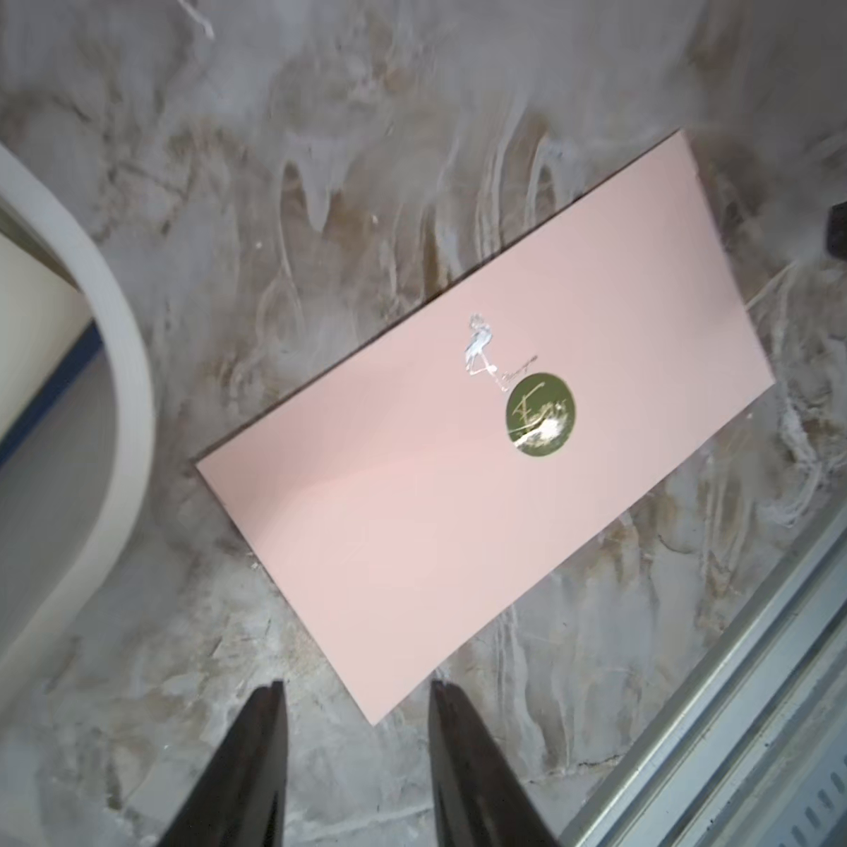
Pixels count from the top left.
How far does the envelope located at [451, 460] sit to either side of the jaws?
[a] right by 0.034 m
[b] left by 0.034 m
[a]

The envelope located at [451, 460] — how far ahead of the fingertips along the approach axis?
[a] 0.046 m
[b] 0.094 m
[b]

